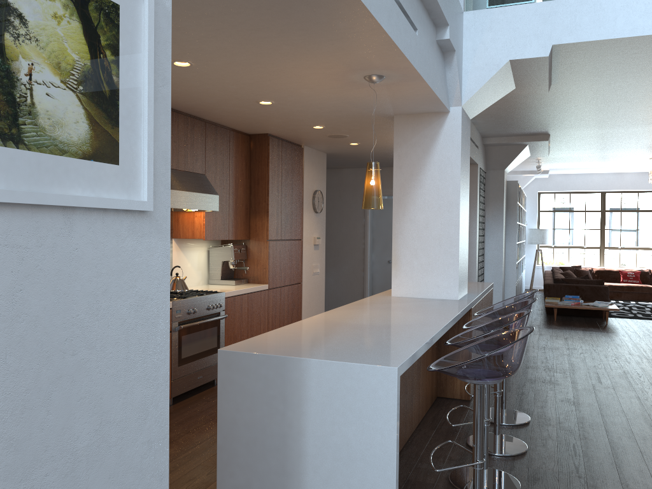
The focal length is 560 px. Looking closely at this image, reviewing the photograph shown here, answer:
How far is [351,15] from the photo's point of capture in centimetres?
276

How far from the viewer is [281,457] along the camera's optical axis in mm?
2641

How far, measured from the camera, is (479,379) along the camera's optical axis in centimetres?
248

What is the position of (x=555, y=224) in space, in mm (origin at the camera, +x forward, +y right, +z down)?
(14858, 6040, -528)

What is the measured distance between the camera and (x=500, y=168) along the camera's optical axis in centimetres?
972

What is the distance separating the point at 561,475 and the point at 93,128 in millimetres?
3360

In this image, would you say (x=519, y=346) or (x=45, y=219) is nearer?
(x=45, y=219)

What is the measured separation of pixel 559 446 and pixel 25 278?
12.5 ft

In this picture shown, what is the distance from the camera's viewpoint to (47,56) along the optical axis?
38.2 inches

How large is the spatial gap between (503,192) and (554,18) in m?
5.36

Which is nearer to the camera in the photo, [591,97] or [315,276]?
[591,97]

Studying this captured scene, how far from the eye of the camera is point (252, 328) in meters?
5.83

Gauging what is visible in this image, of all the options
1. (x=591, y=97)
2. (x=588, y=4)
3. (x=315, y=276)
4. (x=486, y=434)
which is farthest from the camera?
(x=315, y=276)

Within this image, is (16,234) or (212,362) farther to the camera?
(212,362)

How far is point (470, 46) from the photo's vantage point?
4.85 meters

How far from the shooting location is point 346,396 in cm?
252

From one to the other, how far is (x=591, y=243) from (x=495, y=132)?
7453 mm

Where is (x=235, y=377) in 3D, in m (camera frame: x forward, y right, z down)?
(2.72, -0.43, 0.64)

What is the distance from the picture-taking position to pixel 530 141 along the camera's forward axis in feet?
29.2

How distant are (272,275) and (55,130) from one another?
5.28m

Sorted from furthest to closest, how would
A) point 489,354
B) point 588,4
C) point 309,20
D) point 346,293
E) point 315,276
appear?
point 346,293
point 315,276
point 588,4
point 309,20
point 489,354

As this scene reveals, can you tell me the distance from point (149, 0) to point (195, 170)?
4.13 metres

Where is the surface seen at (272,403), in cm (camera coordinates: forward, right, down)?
(265, -25, 75)
